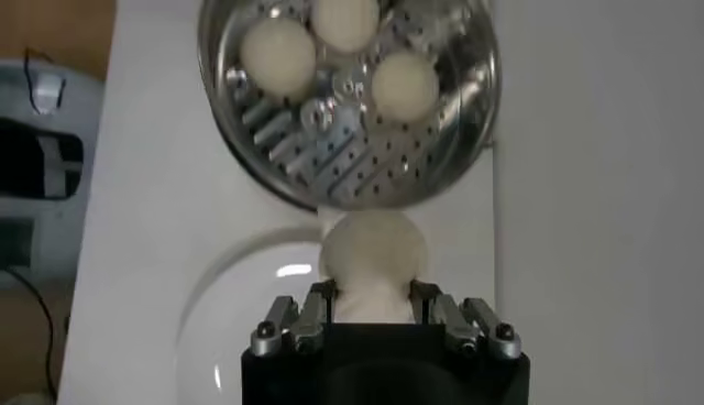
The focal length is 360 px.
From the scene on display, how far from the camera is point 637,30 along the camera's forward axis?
376mm

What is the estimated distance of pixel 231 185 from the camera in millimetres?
492

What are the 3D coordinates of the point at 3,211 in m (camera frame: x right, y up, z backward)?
(-0.833, -0.018, -0.846)

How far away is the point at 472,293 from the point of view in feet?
1.81

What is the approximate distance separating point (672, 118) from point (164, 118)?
22.74 inches

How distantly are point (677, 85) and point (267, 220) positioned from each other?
471 millimetres

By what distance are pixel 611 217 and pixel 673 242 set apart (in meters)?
0.07

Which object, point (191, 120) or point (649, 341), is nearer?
point (649, 341)

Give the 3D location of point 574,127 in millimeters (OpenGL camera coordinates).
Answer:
(273, 96, -447)

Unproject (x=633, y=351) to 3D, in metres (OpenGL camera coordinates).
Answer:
(0.284, -0.151, -0.365)

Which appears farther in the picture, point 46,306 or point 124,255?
point 46,306

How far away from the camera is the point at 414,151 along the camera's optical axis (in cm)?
41.1

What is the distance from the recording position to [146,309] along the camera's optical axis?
1.485ft

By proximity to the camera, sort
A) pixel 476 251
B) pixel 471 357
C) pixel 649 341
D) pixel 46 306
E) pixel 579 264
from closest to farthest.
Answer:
pixel 471 357 < pixel 649 341 < pixel 579 264 < pixel 476 251 < pixel 46 306

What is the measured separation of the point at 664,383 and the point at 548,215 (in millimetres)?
218

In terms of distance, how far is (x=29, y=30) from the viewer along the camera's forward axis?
110.0 centimetres

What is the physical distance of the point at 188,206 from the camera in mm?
477

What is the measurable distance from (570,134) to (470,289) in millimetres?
259

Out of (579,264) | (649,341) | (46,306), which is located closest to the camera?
(649,341)

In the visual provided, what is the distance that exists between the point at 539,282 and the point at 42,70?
1211 mm

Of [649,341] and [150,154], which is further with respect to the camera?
[150,154]

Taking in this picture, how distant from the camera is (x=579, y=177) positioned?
0.44 metres

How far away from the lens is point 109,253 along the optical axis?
0.45 meters
